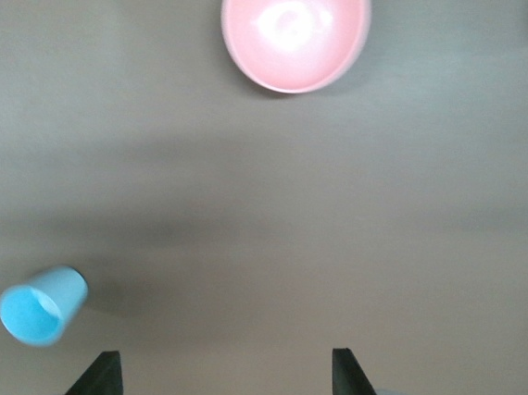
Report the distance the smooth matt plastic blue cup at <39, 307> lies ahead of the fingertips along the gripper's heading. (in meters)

0.303

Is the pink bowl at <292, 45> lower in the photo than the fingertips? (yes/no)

no

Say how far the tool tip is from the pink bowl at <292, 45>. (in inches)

13.4

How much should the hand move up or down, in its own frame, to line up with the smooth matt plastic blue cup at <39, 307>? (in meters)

down 0.088

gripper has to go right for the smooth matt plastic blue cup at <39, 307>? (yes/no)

no

